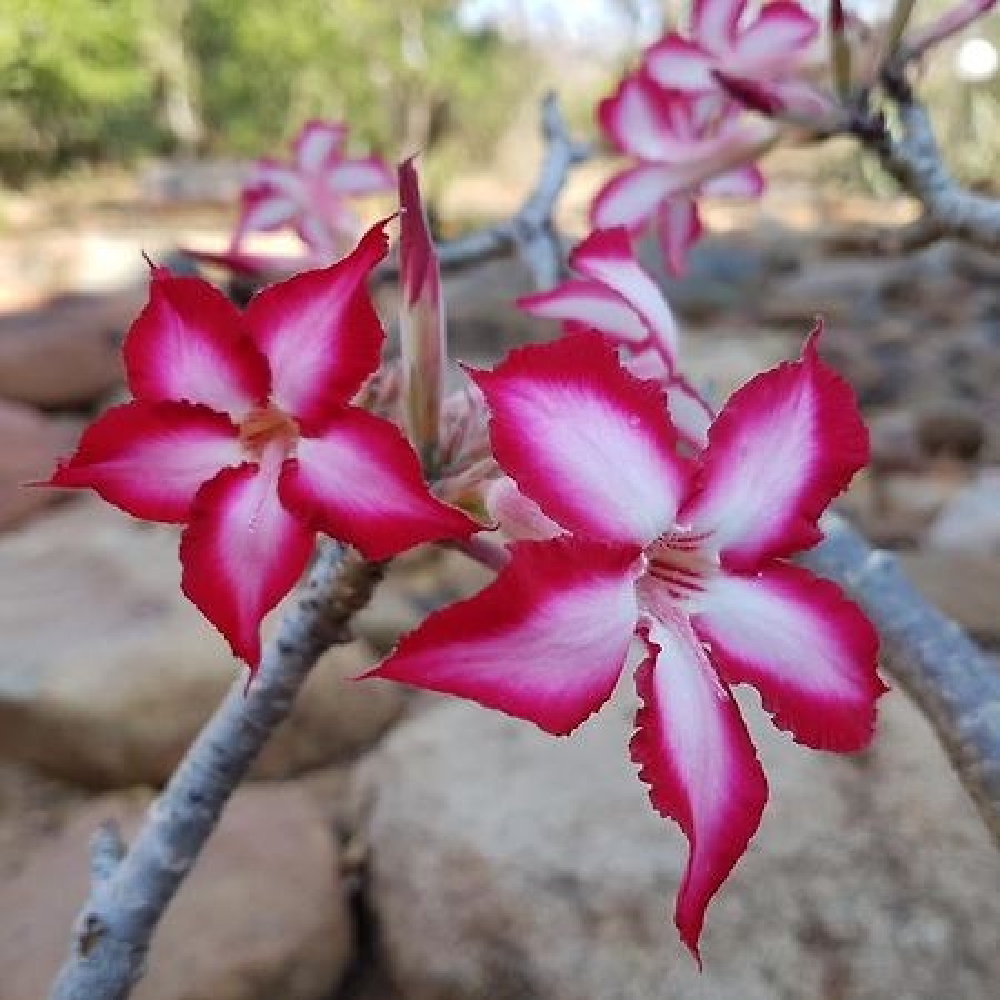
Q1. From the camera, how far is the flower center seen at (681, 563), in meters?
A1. ~0.236 m.

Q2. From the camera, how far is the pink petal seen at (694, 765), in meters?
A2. ~0.222 m.

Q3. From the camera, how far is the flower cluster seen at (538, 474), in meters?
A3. ~0.219 m.

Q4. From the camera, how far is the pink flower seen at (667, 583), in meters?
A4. ~0.235 m.

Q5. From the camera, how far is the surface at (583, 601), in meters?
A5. ~0.217 m.

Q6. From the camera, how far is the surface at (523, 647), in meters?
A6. ~0.214 m.

